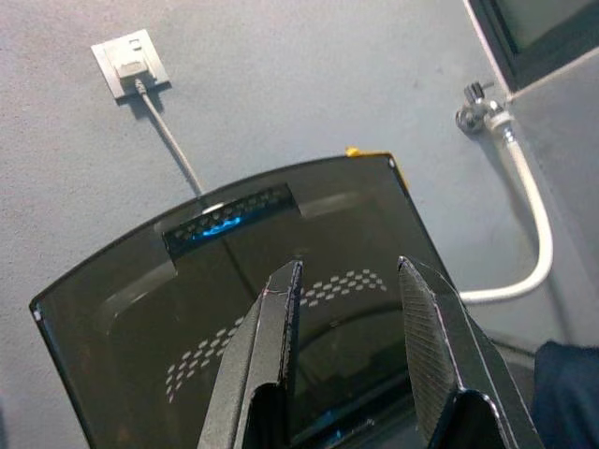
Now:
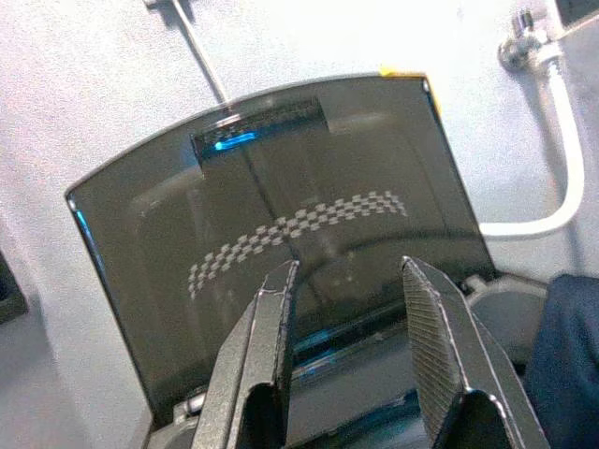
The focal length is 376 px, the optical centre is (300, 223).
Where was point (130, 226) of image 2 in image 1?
[102, 330]
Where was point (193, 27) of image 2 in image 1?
[162, 117]
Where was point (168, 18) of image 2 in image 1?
[137, 109]
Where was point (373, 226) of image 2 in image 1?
[354, 303]
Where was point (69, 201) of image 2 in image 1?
[34, 312]
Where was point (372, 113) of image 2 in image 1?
[343, 192]
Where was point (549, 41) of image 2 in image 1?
[500, 107]
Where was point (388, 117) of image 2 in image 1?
[359, 194]
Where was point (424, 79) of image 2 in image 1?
[388, 155]
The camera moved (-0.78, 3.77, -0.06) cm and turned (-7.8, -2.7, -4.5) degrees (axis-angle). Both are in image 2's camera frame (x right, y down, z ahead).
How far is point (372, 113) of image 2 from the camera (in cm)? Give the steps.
Match in image 1: (343, 192)
Lens distortion: small
Without the rotation = (343, 192) rotated by (7.8, 2.7, 4.5) degrees = (367, 144)
Shift in y = 144 - 113 = 31 px
Pixels from centre = 144 - 223 = -79 px
Depth = (focal length * move down - pixels from centre * move ahead) / shift = (376 * 3.77 - (-79) * (-0.06)) / 31 = (1417.52 - 4.74) / 31 = 1412.78 / 31 = 45.6 cm
